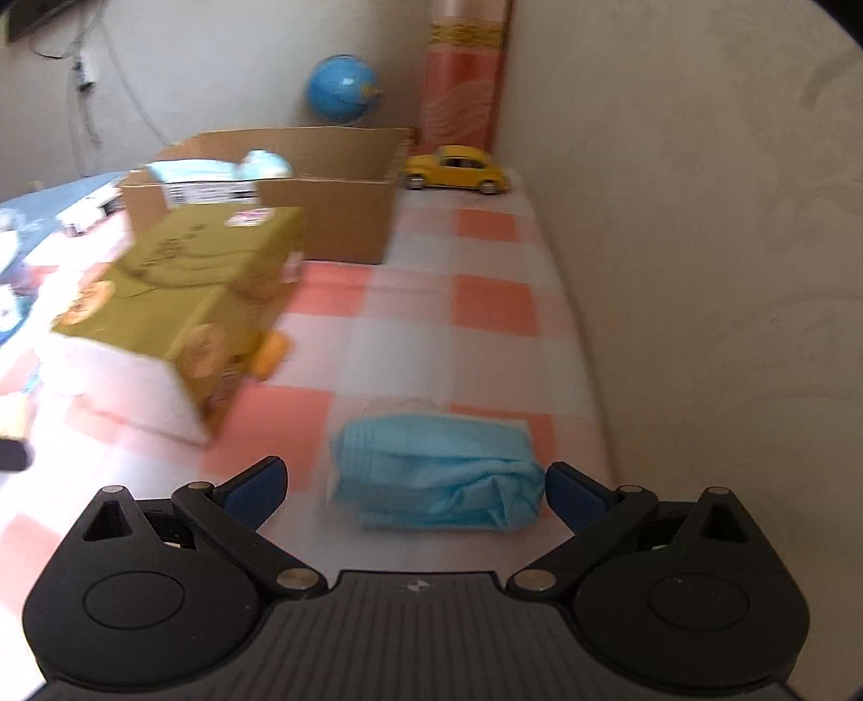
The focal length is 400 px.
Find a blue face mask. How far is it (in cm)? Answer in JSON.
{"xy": [409, 471], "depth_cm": 11.4}
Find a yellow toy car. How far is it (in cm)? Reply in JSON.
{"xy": [457, 166], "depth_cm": 37.6}
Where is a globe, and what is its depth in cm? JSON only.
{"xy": [343, 91], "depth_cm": 84.4}
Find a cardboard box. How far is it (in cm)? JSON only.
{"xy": [346, 183], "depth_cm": 23.1}
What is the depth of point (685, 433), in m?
0.131
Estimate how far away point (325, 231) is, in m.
0.259
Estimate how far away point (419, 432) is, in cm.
12.3
